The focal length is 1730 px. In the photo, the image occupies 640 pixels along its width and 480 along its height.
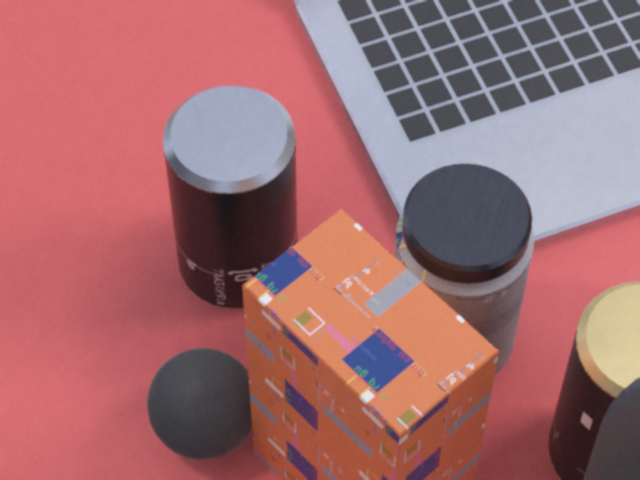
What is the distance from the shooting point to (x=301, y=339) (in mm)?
738

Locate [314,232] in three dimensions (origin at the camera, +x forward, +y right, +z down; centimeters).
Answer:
(76.7, -0.2, -0.3)

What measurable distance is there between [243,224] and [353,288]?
0.430 feet

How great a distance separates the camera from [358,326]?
0.742m

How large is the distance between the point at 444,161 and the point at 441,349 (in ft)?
0.863

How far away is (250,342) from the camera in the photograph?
0.792m

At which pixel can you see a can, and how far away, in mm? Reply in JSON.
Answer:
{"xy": [230, 188], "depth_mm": 842}

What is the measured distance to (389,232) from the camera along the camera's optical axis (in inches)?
38.21

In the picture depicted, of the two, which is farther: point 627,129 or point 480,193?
point 627,129

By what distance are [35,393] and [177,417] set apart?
0.101 m

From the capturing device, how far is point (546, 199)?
0.968 m

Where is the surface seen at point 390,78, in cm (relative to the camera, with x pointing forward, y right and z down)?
(101.2, 4.1, -9.4)

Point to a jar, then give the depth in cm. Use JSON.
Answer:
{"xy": [471, 246], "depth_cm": 82.1}

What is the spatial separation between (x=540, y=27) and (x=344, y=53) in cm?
11.9

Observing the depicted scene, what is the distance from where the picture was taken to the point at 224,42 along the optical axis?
41.04 inches

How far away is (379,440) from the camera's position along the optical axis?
0.737m

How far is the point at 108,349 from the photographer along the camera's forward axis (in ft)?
3.053

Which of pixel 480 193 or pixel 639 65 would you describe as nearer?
pixel 480 193

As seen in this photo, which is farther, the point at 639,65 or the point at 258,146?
the point at 639,65
